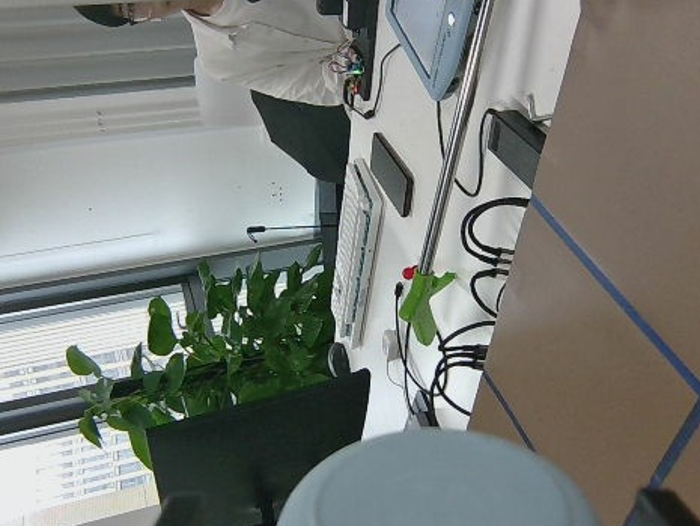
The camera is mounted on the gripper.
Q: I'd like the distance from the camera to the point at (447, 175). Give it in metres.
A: about 0.819 m
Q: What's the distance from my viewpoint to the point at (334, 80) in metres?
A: about 1.515 m
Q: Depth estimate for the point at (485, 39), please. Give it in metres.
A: about 0.725 m
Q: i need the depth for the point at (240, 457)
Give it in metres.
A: about 1.008 m
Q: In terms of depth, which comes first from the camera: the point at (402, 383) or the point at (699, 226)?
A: the point at (699, 226)
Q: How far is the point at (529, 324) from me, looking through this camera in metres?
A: about 0.678 m
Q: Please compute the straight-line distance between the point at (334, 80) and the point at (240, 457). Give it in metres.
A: about 0.852 m
